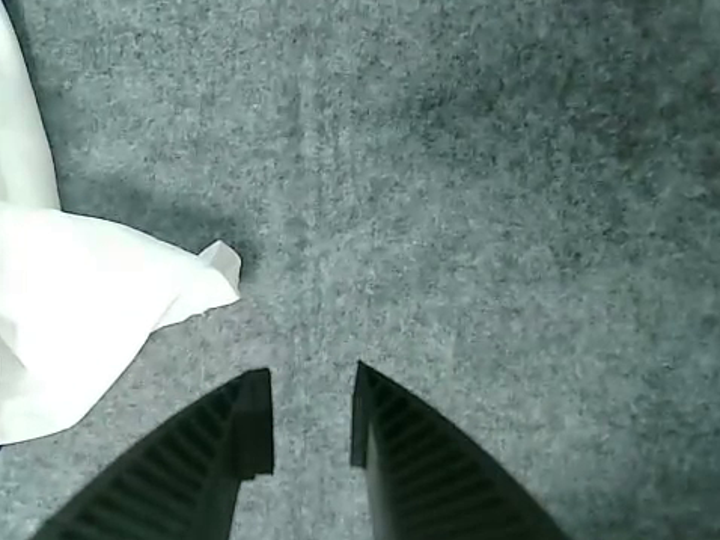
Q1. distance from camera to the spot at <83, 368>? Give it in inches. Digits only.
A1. 8.7

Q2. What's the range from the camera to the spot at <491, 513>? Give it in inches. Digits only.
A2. 3.7

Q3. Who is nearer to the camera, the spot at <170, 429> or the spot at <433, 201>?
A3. spot at <170, 429>

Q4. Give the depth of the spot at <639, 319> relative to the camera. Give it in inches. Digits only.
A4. 8.7

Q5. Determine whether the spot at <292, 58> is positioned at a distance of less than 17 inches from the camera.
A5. Yes

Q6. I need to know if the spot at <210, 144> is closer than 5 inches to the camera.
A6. No

